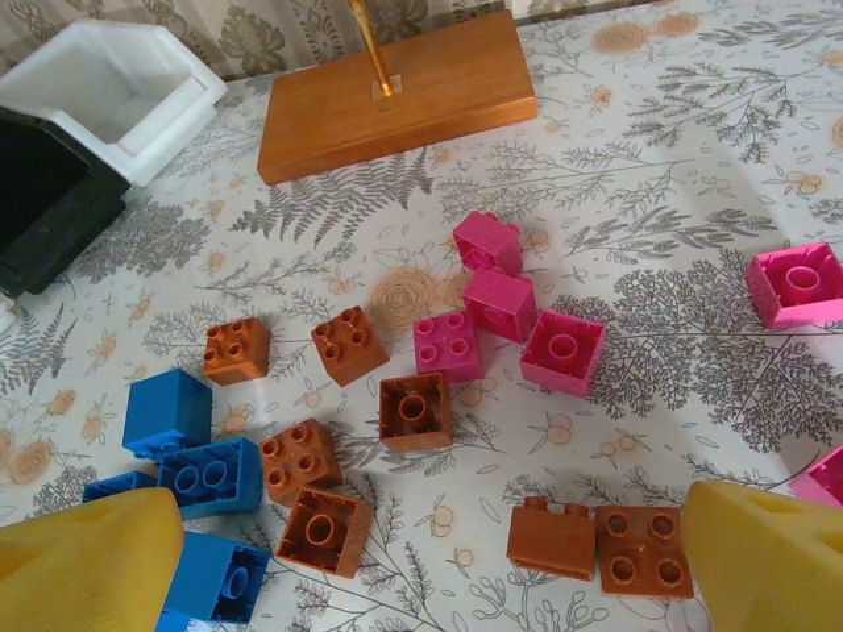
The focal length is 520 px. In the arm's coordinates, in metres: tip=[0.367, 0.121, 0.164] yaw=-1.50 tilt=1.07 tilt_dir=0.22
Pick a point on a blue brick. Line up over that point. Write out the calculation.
Blue brick: at (167, 414)
Spot straight below the gripper: (526, 599)
Gap right in the image: about -0.173 m
Gap up in the image: about 0.090 m
Image right, in the arm's axes = (cos(yaw), sin(yaw)) = (cos(-1.50), sin(-1.50)) = (0.071, -0.997)
Image up, in the arm's axes = (-sin(yaw), cos(yaw)) = (0.997, 0.071)
Move = gap right * image right + gap up * image up = -0.173 * (0.071, -0.997) + 0.090 * (0.997, 0.071) = (0.077, 0.179) m
New position = tip + move = (0.367, 0.121) + (0.077, 0.179) = (0.444, 0.300) m
Length of the move = sqrt(0.077^2 + 0.179^2) = 0.195 m
Already lined up (within 0.02 m)? 0.195 >= 0.02, so no
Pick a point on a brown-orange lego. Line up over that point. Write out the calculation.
Brown-orange lego: at (239, 345)
Spot straight below the gripper: (526, 599)
Gap right in the image: about -0.144 m
Gap up in the image: about 0.132 m
Image right, in the arm's axes = (cos(yaw), sin(yaw)) = (cos(-1.50), sin(-1.50)) = (0.071, -0.997)
Image up, in the arm's axes = (-sin(yaw), cos(yaw)) = (0.997, 0.071)
Move = gap right * image right + gap up * image up = -0.144 * (0.071, -0.997) + 0.132 * (0.997, 0.071) = (0.121, 0.153) m
New position = tip + move = (0.367, 0.121) + (0.121, 0.153) = (0.488, 0.274) m
Length of the move = sqrt(0.121^2 + 0.153^2) = 0.195 m
Already lined up (within 0.02 m)? 0.195 >= 0.02, so no
